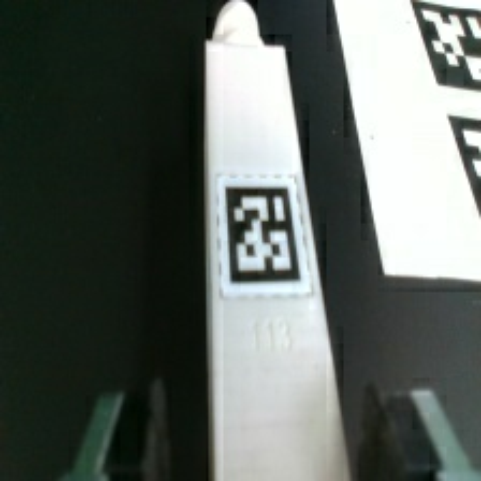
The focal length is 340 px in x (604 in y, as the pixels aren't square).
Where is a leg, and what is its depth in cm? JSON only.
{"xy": [269, 323], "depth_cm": 8.6}
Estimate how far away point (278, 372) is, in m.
0.08
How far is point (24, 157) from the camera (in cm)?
13.6
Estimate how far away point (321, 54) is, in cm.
18.2
